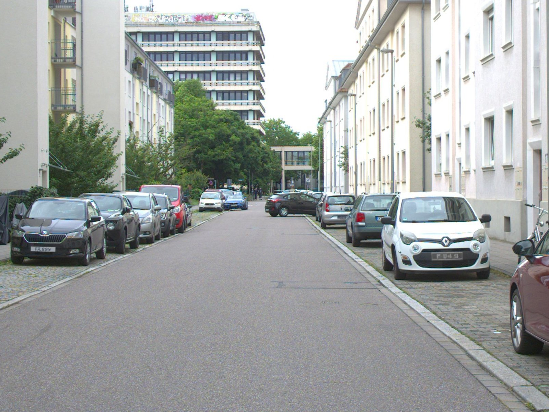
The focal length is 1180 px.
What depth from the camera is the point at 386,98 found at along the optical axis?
6955cm

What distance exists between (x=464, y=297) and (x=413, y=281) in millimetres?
2843

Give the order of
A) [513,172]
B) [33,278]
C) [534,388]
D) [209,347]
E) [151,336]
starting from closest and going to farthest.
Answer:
[534,388], [209,347], [151,336], [33,278], [513,172]

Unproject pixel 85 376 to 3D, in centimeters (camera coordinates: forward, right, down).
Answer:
(959, -154, 137)

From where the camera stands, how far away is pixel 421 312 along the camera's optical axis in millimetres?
14864

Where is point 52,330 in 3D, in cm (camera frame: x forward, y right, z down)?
(1300, -245, 136)

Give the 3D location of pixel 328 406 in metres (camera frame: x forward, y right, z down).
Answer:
(8.19, 0.38, 1.39)

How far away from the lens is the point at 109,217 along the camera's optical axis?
26.6 metres

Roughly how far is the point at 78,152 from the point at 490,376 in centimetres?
4526

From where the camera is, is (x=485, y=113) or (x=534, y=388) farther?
(x=485, y=113)

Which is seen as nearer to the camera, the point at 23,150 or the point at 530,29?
the point at 530,29

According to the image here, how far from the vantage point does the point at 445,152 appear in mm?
47015

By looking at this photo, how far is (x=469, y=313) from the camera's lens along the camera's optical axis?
1444cm

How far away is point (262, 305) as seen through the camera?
50.1 feet

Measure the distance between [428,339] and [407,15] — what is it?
48040mm

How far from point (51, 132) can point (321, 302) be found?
31466mm

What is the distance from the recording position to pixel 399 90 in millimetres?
63375

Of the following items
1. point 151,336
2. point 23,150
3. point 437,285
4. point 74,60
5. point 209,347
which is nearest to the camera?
point 209,347

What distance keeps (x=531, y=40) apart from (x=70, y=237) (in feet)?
39.7

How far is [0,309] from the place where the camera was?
51.9ft

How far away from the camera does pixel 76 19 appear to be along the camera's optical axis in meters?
73.5

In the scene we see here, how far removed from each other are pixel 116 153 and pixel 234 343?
162 ft

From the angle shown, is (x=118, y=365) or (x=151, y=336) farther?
(x=151, y=336)
